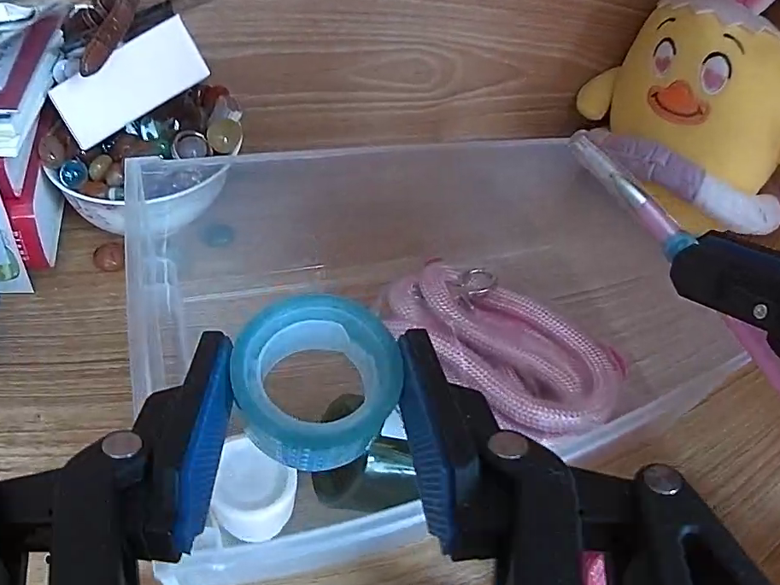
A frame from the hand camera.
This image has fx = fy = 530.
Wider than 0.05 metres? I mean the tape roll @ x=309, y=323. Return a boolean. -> false
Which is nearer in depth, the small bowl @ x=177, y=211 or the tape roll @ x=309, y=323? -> Comparing how far the small bowl @ x=177, y=211 and the tape roll @ x=309, y=323 are from the camera, the nearer is the tape roll.
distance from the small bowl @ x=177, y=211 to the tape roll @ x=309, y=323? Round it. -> A string stretched from the small bowl @ x=177, y=211 to the tape roll @ x=309, y=323 would measure 13 centimetres.
